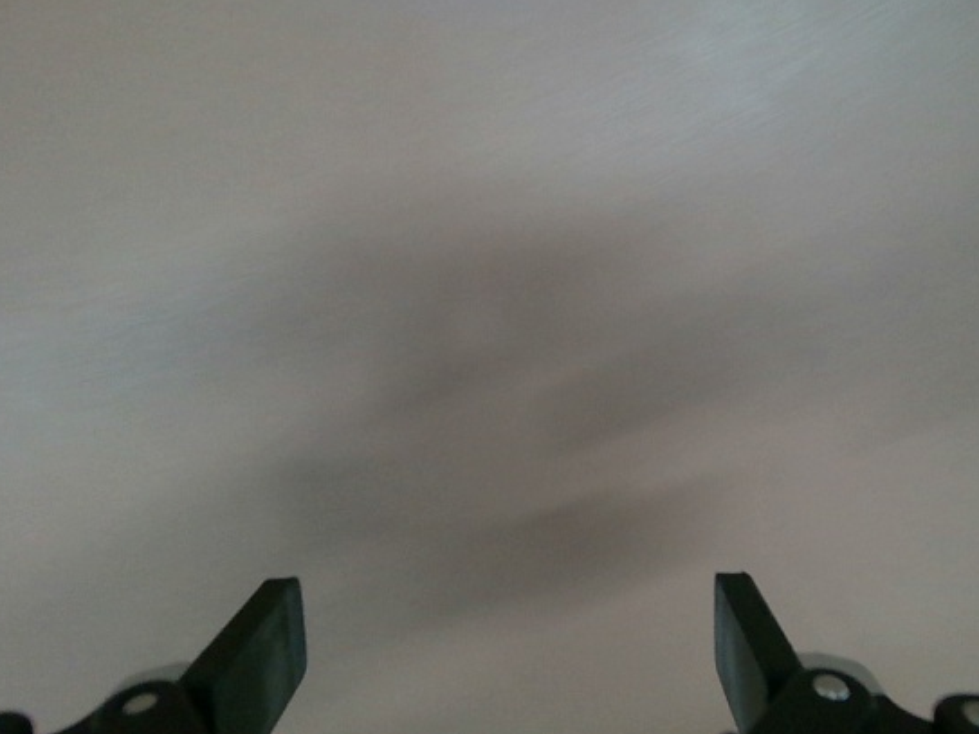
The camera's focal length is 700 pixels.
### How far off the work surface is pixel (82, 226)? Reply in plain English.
Relative to the work surface, the height of pixel (82, 226) is 0 millimeters.

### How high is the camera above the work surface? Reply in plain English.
The lens's height over the work surface is 209 millimeters.

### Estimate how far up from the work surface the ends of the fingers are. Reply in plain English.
The fingertips are 62 millimeters off the work surface.

